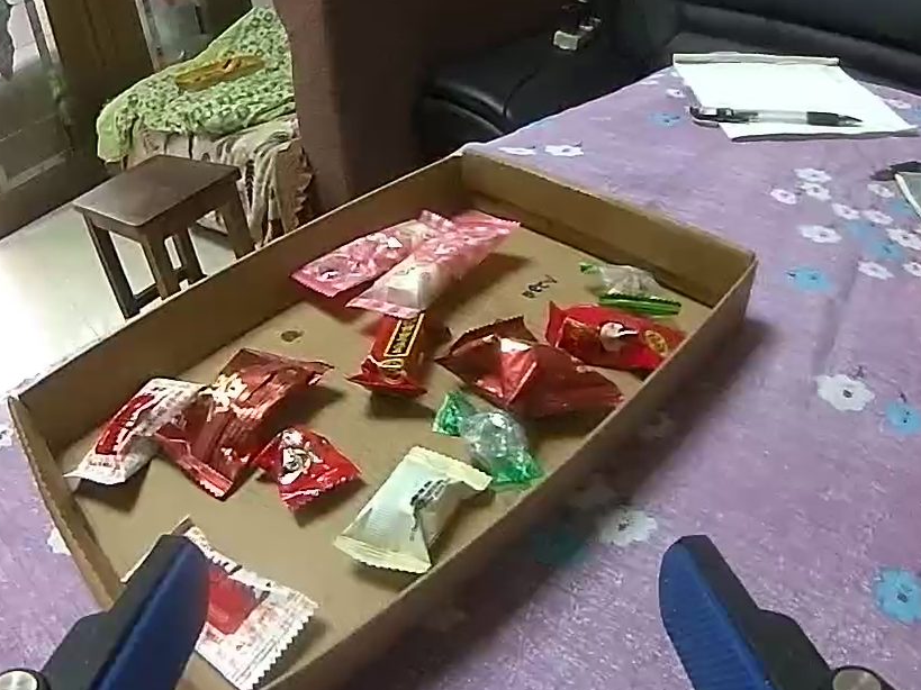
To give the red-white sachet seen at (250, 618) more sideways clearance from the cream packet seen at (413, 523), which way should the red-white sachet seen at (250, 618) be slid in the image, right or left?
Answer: Left.
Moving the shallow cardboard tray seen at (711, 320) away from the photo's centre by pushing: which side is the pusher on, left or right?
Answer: Left.
